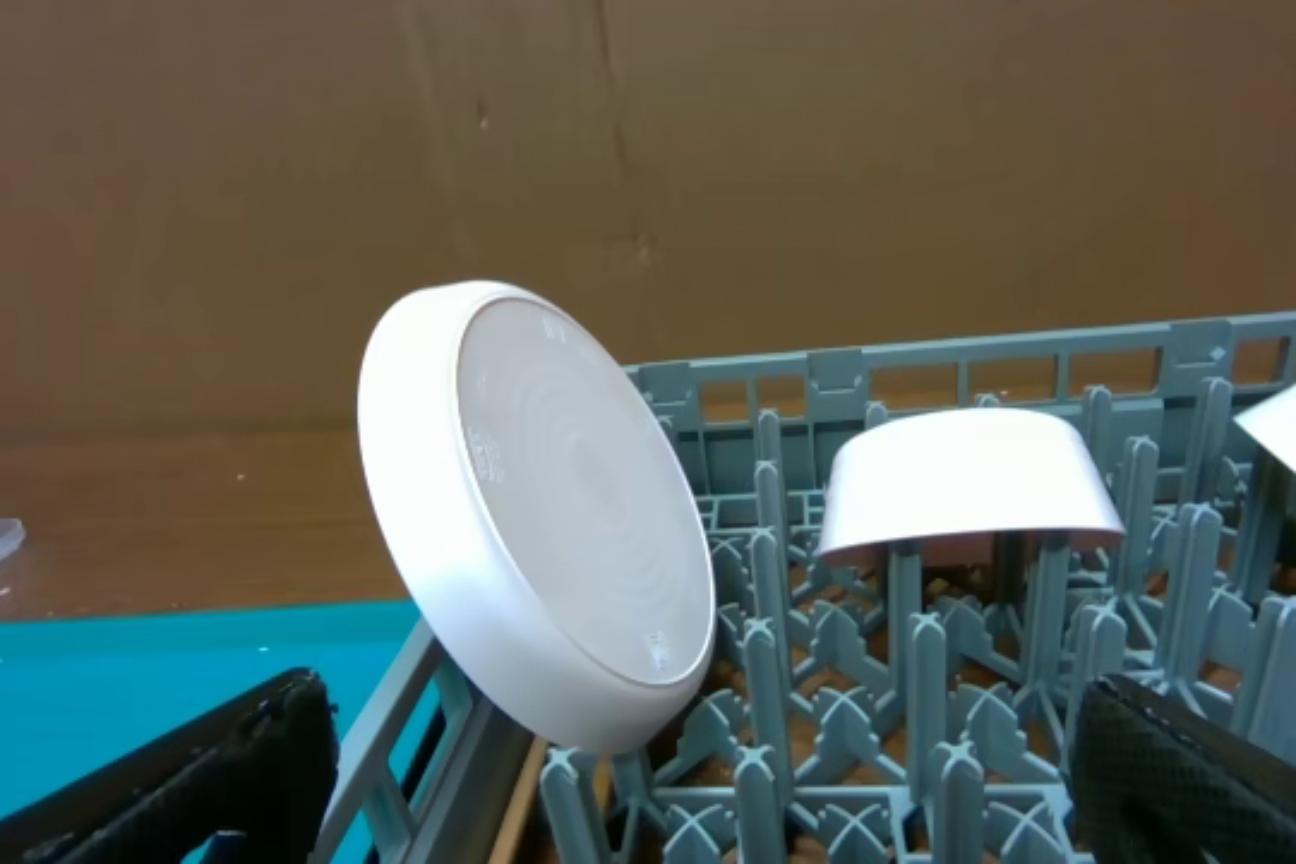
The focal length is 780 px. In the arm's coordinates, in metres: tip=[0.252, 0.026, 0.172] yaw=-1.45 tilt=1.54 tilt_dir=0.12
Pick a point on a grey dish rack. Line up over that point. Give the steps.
Grey dish rack: at (973, 800)
Where the gripper would land: below the image
Gap right in the image ≈ 0.056 m
Gap up in the image ≈ 0.065 m
Image right, in the arm's axes = (cos(yaw), sin(yaw)) = (cos(-1.45), sin(-1.45)) = (0.121, -0.993)
Image up, in the arm's axes = (-sin(yaw), cos(yaw)) = (0.993, 0.121)
Move = gap right * image right + gap up * image up = 0.056 * (0.121, -0.993) + 0.065 * (0.993, 0.121) = (0.071, -0.048) m
Target = tip + move = (0.252, 0.026) + (0.071, -0.048) = (0.323, -0.022) m
Distance to move = sqrt(0.071^2 + (-0.048)^2) = 0.086 m
Lined up before the move (within 0.02 m)? 0.086 >= 0.02, so no
